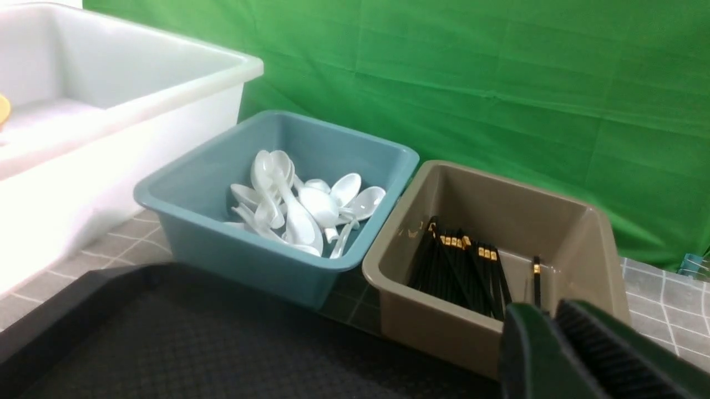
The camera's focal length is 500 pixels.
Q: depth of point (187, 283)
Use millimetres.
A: roughly 478 mm
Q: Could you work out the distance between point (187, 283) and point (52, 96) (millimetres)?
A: roughly 486 mm
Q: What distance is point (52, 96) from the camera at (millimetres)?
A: roughly 767 mm
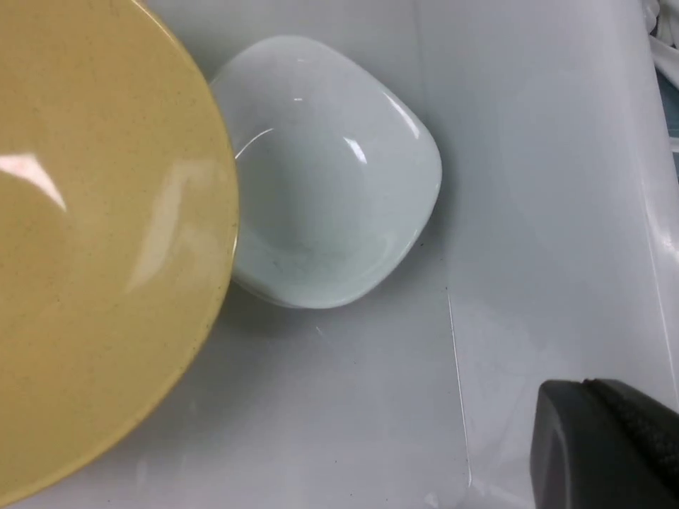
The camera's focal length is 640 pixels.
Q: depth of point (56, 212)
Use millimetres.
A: roughly 312 mm
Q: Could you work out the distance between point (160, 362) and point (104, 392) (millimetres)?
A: roughly 26 mm
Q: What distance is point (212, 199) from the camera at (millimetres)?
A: roughly 268 mm
